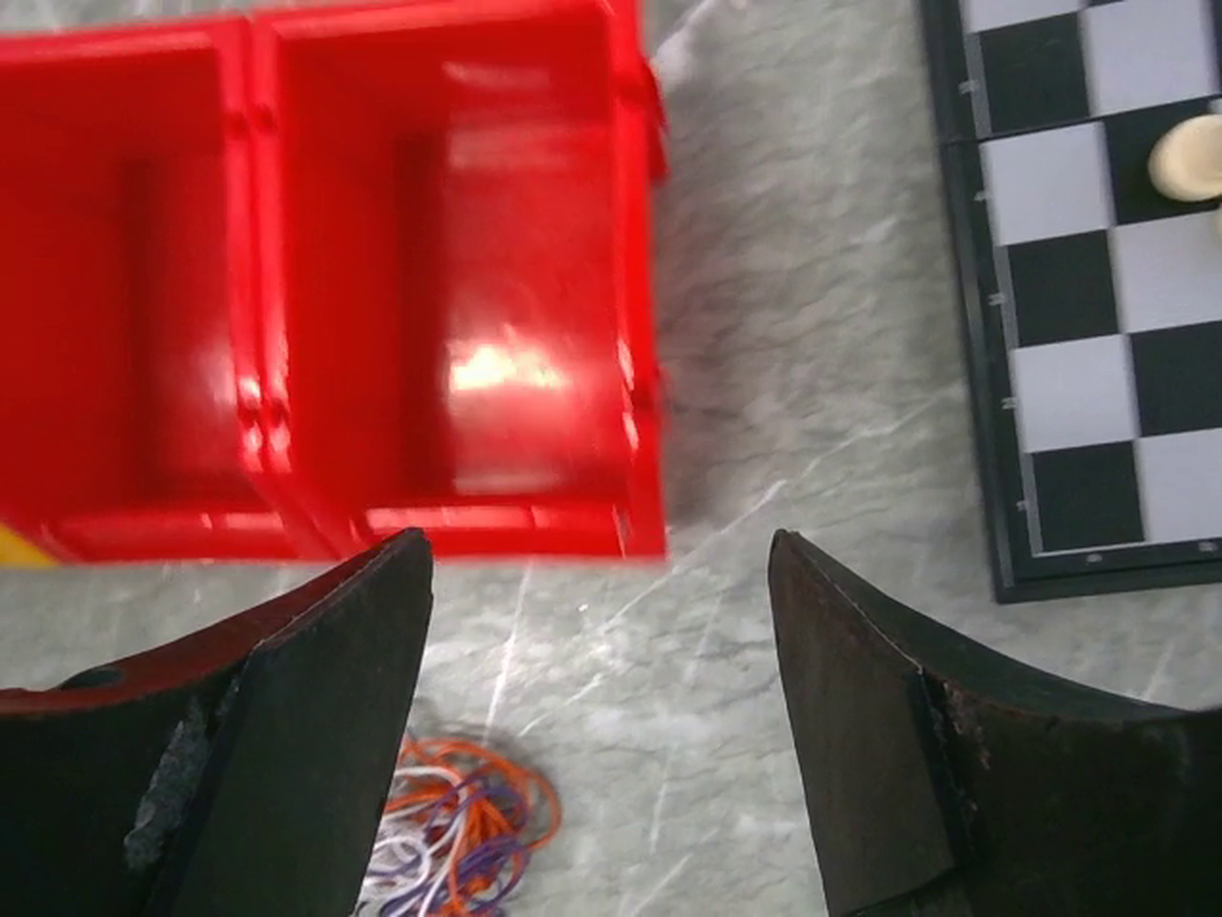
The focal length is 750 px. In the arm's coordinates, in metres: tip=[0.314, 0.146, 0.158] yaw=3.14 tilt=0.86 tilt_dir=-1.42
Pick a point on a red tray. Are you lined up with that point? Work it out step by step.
Red tray: at (325, 253)
Where the gripper would land, going straight down: (663, 505)
Error right in the picture ≈ -0.111 m
Error up in the picture ≈ 0.082 m
Picture right, in the arm's axes = (cos(yaw), sin(yaw)) = (cos(3.14), sin(3.14)) = (-1.000, 0.002)
Picture up, in the arm's axes = (-sin(yaw), cos(yaw)) = (-0.002, -1.000)
Move = error right × picture right + error up × picture up = -0.111 × (-1.000, 0.002) + 0.082 × (-0.002, -1.000) = (0.111, -0.082) m
New position = tip + move = (0.314, 0.146) + (0.111, -0.082) = (0.425, 0.064) m
Length of the move = √(0.111² + (-0.082)²) = 0.138 m
Lined up (within 0.02 m)? 0.138 ≥ 0.02, so no
